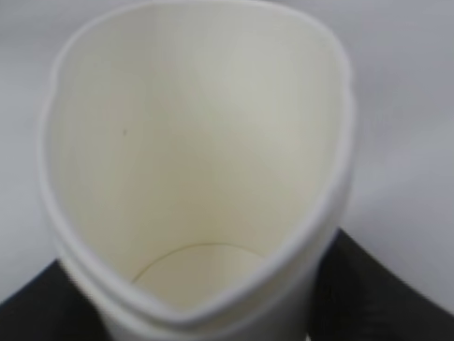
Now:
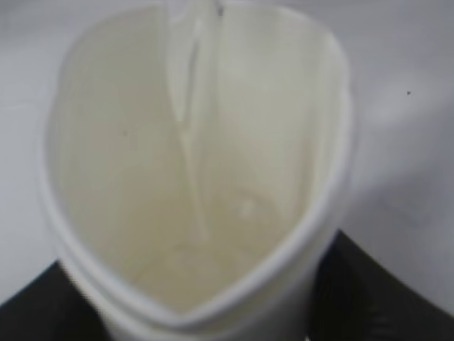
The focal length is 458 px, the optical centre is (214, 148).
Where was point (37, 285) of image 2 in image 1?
on the gripper
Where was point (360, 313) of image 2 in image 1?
on the gripper
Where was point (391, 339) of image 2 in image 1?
on the gripper
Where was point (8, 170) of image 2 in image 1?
out of view
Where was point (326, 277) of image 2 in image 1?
on the gripper
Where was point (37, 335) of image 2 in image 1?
on the gripper
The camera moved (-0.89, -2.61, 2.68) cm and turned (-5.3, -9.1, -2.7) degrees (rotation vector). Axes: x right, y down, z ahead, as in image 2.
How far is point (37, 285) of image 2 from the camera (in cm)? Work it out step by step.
In image 1: it moves with the camera, so can't triangulate
Depth ≈ 8.5 cm
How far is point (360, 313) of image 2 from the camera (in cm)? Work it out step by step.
In image 1: it moves with the camera, so can't triangulate
Depth ≈ 7.8 cm
